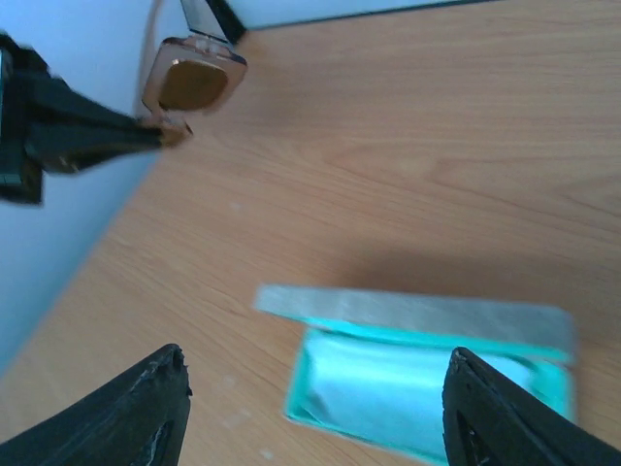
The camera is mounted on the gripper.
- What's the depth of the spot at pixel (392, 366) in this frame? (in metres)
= 0.237
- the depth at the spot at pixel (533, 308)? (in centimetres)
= 15.1
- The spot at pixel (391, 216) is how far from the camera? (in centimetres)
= 30.8
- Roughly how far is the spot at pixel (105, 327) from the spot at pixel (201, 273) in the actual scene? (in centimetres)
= 14.4
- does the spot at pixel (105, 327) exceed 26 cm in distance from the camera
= Yep
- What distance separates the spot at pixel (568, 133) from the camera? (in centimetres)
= 26.6
